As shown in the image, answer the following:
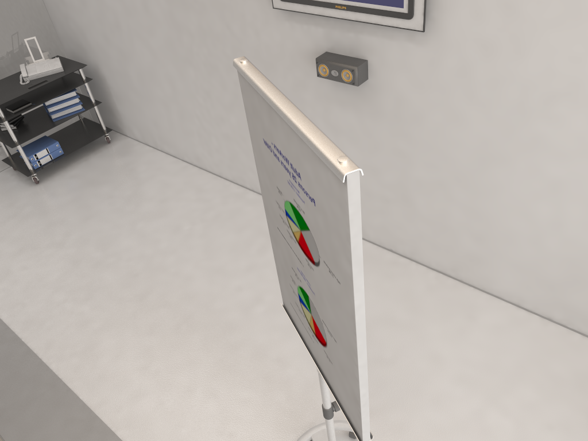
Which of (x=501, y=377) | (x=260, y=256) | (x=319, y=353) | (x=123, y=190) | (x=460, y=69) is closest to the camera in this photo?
(x=319, y=353)

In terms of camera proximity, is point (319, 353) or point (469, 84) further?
point (469, 84)

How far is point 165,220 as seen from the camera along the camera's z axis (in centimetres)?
433

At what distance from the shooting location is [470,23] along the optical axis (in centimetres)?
241

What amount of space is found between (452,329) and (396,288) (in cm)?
47

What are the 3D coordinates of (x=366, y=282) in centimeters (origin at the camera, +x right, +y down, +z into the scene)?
(50, 43, 353)

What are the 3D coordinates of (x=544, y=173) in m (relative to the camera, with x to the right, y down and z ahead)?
(1.28, -0.24, 2.60)

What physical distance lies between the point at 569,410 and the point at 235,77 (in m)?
3.00

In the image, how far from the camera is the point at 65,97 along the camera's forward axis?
496 centimetres

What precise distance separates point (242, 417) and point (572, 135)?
225 centimetres

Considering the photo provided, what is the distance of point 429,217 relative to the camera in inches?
130

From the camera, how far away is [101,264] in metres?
3.99

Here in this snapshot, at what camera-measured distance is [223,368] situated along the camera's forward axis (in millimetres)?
3131

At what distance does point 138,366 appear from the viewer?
3214 millimetres

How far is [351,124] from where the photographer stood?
328 cm

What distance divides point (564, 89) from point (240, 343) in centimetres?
229

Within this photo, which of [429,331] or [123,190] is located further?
[123,190]

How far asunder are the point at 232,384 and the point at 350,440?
77 cm

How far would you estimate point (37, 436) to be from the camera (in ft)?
9.58

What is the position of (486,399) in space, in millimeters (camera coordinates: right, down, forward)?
(1052, 979, 2779)

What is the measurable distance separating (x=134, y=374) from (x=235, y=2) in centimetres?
247

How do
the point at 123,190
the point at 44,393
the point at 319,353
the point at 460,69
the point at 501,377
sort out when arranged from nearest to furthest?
the point at 319,353 < the point at 460,69 < the point at 501,377 < the point at 44,393 < the point at 123,190
